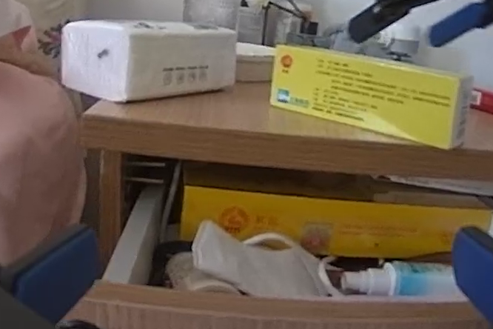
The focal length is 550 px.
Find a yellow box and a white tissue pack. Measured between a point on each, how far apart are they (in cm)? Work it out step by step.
Yellow box: at (381, 95), depth ≈ 40.6 cm
White tissue pack: at (109, 59), depth ≈ 40.6 cm
Offset in the image plane ≈ 20.8 cm
Depth offset = 40.6 − 40.6 = 0.0 cm
Straight-line distance = √(offset in the image plane² + depth offset²) = √(20.8² + 0.0²) = 20.8 cm
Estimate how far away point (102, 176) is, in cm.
39.9
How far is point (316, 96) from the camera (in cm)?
43.8
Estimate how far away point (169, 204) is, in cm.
41.5
